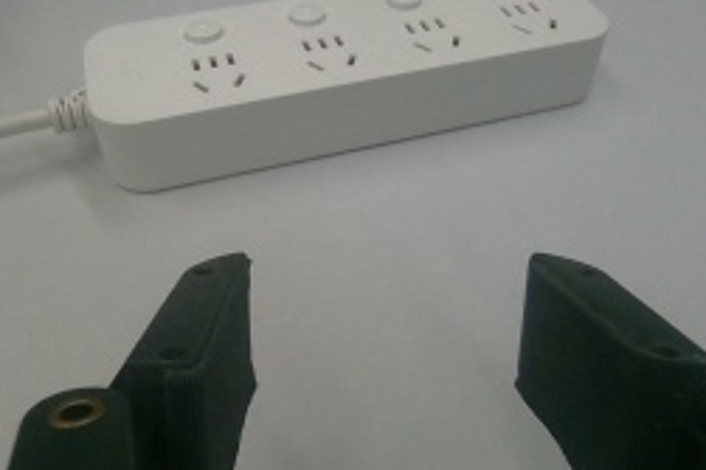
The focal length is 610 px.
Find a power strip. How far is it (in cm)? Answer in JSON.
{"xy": [251, 85], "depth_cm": 21.4}
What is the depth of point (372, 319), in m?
0.189
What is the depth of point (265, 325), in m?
0.188
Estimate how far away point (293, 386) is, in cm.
17.4
